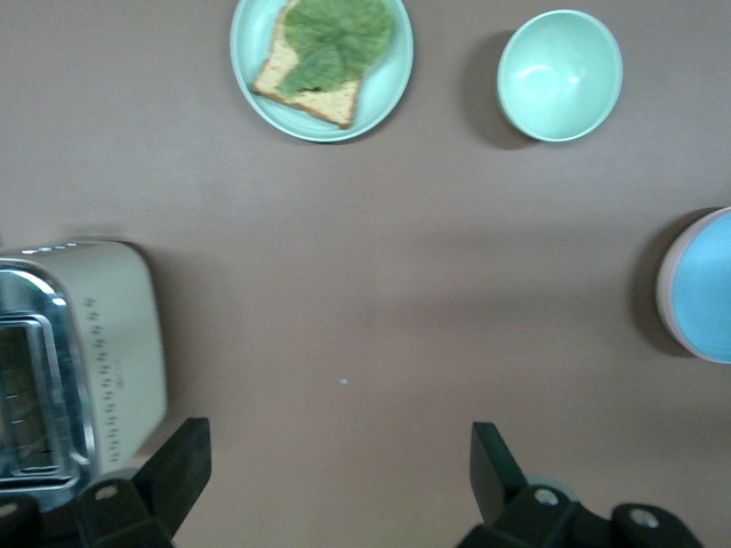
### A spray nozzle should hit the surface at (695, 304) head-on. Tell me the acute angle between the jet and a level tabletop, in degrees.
82

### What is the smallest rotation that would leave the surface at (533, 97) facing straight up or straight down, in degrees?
7

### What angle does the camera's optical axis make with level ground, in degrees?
80

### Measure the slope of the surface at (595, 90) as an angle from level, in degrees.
52

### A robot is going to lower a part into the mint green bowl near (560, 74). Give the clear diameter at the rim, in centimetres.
12.5

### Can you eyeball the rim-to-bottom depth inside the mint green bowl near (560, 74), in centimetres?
4.1

